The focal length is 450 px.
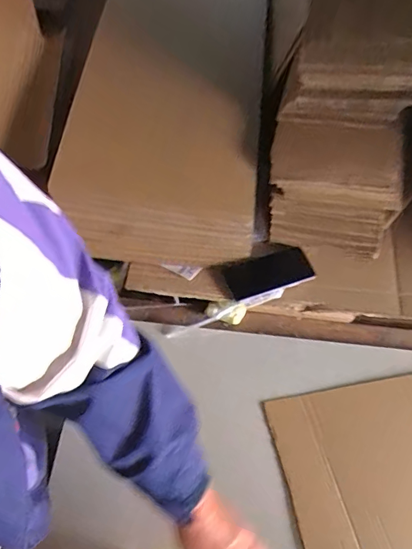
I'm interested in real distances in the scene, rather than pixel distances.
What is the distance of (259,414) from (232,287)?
0.820ft

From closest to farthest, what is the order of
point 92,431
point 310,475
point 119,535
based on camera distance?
1. point 92,431
2. point 119,535
3. point 310,475

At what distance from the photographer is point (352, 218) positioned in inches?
34.38

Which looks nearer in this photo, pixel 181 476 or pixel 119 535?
pixel 181 476

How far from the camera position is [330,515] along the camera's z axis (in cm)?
59.8

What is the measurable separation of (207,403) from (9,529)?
498mm

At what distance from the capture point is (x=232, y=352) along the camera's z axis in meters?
0.776

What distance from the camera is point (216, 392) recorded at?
72.1 centimetres

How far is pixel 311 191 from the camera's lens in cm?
88.3

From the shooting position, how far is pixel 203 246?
0.877 m

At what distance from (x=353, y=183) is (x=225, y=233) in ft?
0.780

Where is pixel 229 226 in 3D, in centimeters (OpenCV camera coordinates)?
(4.4, -7.0, 87.3)

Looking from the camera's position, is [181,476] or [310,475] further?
[310,475]

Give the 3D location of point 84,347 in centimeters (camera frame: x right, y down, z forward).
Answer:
(-9.6, 6.2, 35.6)

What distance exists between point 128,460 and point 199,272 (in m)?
0.495

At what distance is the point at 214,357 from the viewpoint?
2.510ft

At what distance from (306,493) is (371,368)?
0.270 m

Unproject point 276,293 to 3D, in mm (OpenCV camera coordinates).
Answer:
(132, 48, 839)

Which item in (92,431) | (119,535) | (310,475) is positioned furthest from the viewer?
(310,475)

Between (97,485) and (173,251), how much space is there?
1.488 feet

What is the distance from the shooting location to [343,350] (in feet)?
2.642

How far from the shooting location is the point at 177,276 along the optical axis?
86.5cm
